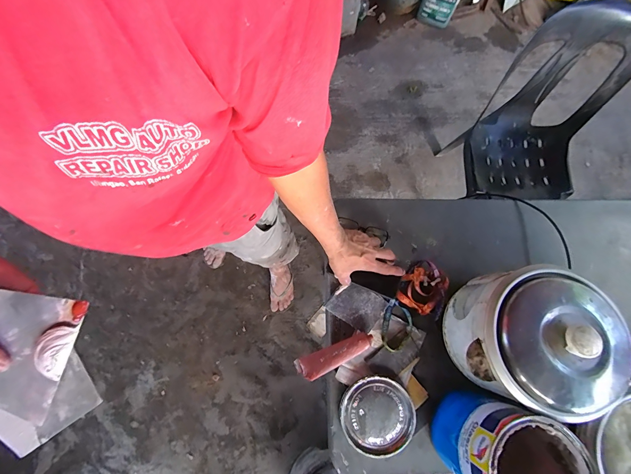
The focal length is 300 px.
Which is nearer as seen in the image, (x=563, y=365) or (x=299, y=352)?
(x=563, y=365)

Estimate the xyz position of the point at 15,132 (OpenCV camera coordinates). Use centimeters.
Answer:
(-18.4, -6.4, 18.2)

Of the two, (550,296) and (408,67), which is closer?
(550,296)

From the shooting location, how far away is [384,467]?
0.622 meters

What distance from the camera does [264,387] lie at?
131.8 centimetres

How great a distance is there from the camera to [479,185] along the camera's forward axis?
112.6cm

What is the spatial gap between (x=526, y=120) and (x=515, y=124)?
46 mm

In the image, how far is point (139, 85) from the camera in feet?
0.559

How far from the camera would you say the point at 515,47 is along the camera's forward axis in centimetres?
175.8

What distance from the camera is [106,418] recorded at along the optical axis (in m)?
1.316

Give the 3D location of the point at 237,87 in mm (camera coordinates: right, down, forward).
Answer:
(-51, -96, 192)

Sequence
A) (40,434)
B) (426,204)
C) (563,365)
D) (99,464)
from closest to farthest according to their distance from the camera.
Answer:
1. (40,434)
2. (563,365)
3. (426,204)
4. (99,464)

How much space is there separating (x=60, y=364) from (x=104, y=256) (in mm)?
1299

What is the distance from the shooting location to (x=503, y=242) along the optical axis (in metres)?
0.747

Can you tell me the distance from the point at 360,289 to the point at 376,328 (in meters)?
0.092

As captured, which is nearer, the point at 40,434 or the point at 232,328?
the point at 40,434

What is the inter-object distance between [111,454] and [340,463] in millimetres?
1251

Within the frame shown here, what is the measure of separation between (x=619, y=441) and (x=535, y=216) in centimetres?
46.7

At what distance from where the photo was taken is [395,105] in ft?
5.311

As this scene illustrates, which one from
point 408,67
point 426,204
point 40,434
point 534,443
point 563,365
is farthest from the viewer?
point 408,67

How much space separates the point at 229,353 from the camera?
1.344m

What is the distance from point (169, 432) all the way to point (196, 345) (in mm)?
377

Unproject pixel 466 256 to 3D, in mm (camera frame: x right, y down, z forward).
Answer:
(371, 48, 728)
